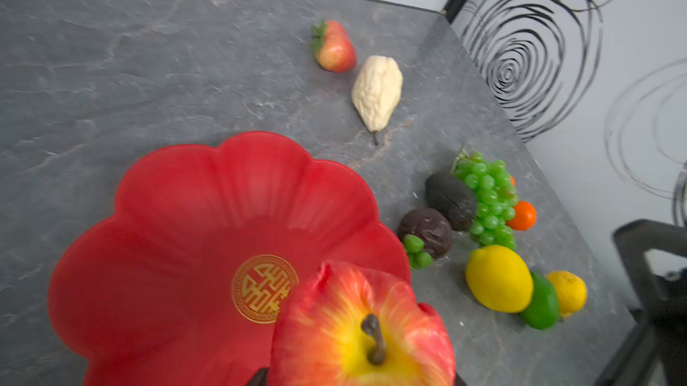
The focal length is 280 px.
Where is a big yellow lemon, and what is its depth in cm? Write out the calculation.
Pixel: (497, 272)
Endpoints: (492, 309), (507, 248)
Apparent size = sqrt((507 - 492)**2 + (309 - 248)**2) = 63 px
Physical size ~ 7.2 cm
Distance from the camera = focal length * physical size / apparent size = 280 * 7.2 / 63 = 32.0 cm
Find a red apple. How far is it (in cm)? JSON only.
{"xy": [360, 383], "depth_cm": 7.4}
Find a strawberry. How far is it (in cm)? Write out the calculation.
Pixel: (333, 49)
Endpoints: (313, 54), (349, 40)
Apparent size = sqrt((349 - 313)**2 + (54 - 40)**2) = 39 px
Physical size ~ 5.3 cm
Distance from the camera = focal length * physical size / apparent size = 280 * 5.3 / 39 = 38.1 cm
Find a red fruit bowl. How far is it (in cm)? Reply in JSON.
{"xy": [171, 286], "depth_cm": 22.5}
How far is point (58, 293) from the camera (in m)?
0.164
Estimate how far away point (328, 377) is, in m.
0.075
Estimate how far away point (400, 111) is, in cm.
44.5
